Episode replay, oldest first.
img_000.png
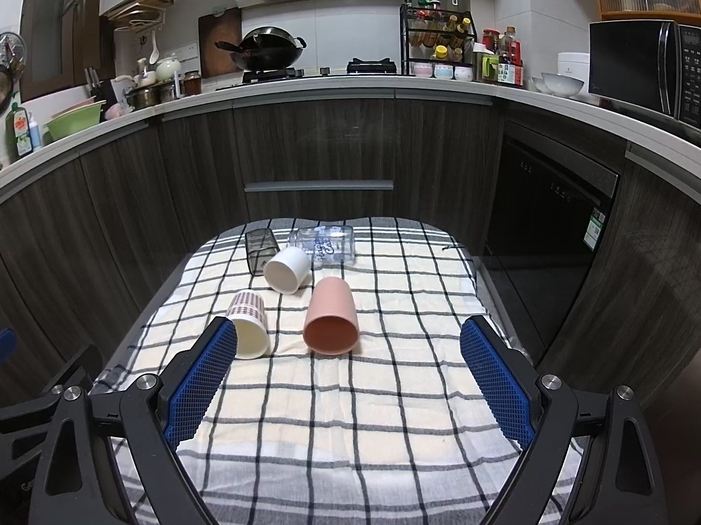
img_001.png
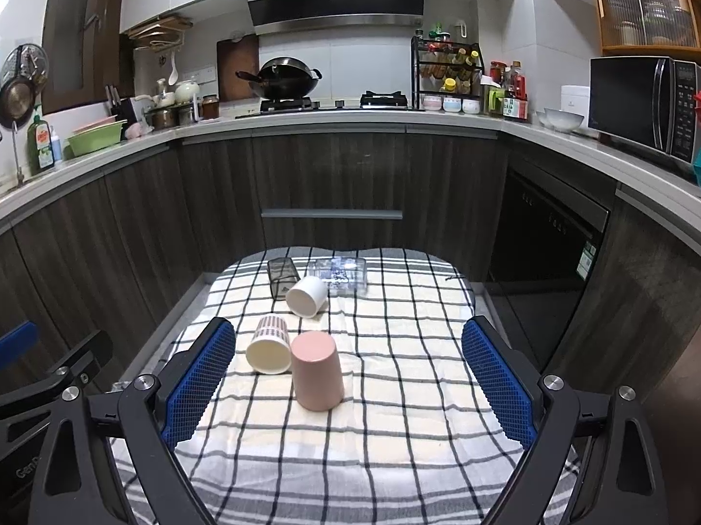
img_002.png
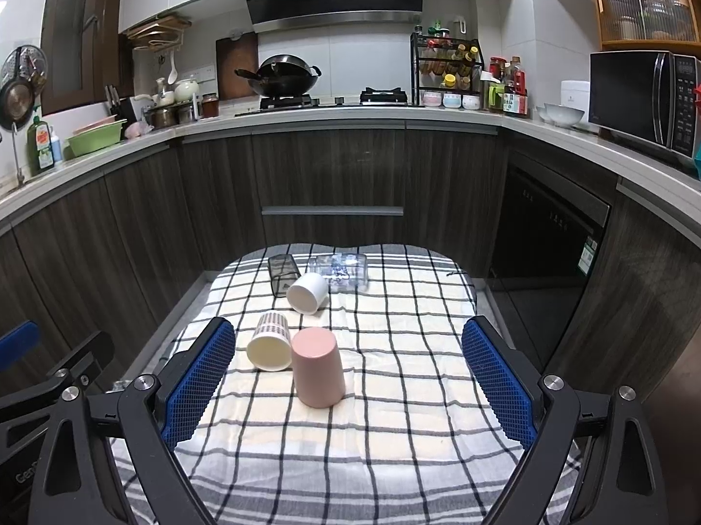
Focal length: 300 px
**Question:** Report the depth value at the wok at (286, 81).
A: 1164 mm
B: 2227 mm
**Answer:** A

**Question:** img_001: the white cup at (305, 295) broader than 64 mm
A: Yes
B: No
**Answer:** A

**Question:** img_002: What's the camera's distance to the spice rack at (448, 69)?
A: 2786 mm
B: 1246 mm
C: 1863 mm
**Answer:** B

